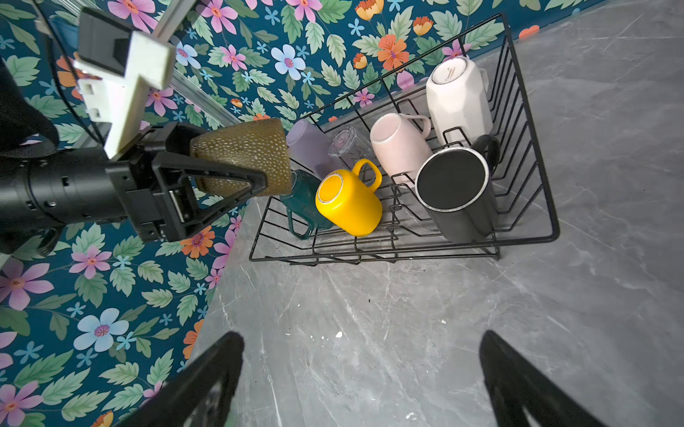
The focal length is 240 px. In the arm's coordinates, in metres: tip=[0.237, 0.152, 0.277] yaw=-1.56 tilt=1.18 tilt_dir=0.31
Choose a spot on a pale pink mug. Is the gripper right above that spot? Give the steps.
Pale pink mug: pixel (402, 150)
Spot straight below the gripper: (493, 371)
Gap right in the picture ≈ -0.023 m
Gap up in the picture ≈ 0.255 m
Picture right, in the arm's axes = (cos(yaw), sin(yaw)) = (cos(-1.56), sin(-1.56)) = (0.011, -1.000)
Picture up, in the arm's axes = (-sin(yaw), cos(yaw)) = (1.000, 0.011)
Move = gap right × picture right + gap up × picture up = -0.023 × (0.011, -1.000) + 0.255 × (1.000, 0.011) = (0.255, 0.026) m
New position = tip + move = (0.237, 0.152) + (0.255, 0.026) = (0.492, 0.178) m
Length of the move = √(0.255² + 0.026²) = 0.256 m
Lined up (within 0.02 m)? 0.256 ≥ 0.02, so no
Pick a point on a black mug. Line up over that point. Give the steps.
Black mug: pixel (454, 191)
Spot straight below the gripper: (493, 371)
Gap right in the picture ≈ 0.031 m (measured parallel to the ground, though from here the point appears left of the landing spot)
Gap up in the picture ≈ 0.149 m
Picture right, in the arm's axes = (cos(yaw), sin(yaw)) = (cos(-1.56), sin(-1.56)) = (0.011, -1.000)
Picture up, in the arm's axes = (-sin(yaw), cos(yaw)) = (1.000, 0.011)
Move = gap right × picture right + gap up × picture up = 0.031 × (0.011, -1.000) + 0.149 × (1.000, 0.011) = (0.149, -0.029) m
New position = tip + move = (0.237, 0.152) + (0.149, -0.029) = (0.386, 0.123) m
Length of the move = √(0.149² + (-0.029)²) = 0.152 m
Already lined up (within 0.02 m)? 0.152 ≥ 0.02, so no
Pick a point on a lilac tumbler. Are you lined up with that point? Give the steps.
Lilac tumbler: pixel (310, 143)
Spot straight below the gripper: (493, 371)
Gap right in the picture ≈ -0.192 m
Gap up in the picture ≈ 0.352 m
Picture right, in the arm's axes = (cos(yaw), sin(yaw)) = (cos(-1.56), sin(-1.56)) = (0.011, -1.000)
Picture up, in the arm's axes = (-sin(yaw), cos(yaw)) = (1.000, 0.011)
Move = gap right × picture right + gap up × picture up = -0.192 × (0.011, -1.000) + 0.352 × (1.000, 0.011) = (0.350, 0.196) m
New position = tip + move = (0.237, 0.152) + (0.350, 0.196) = (0.587, 0.348) m
Length of the move = √(0.350² + 0.196²) = 0.401 m
Lined up (within 0.02 m)? 0.401 ≥ 0.02, so no
